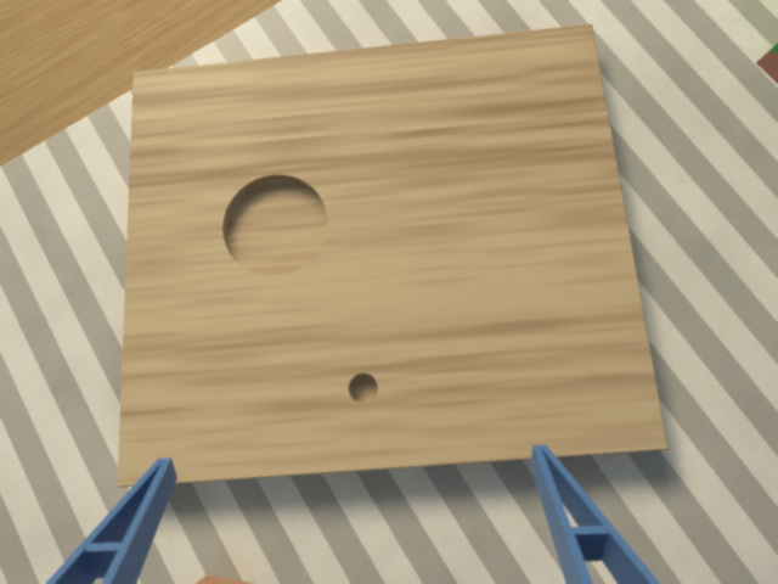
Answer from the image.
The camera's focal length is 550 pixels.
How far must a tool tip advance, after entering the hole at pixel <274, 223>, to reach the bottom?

0.2 inches.

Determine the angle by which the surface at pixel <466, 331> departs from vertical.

90°.

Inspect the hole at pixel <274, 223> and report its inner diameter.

1.6 inches.

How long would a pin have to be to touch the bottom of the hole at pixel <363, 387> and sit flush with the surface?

0.2 inches.

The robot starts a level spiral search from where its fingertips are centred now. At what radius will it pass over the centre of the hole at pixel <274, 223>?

3.6 inches.

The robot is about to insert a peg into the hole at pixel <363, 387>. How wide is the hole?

0.4 inches.

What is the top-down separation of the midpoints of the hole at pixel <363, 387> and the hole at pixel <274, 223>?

2.8 inches.

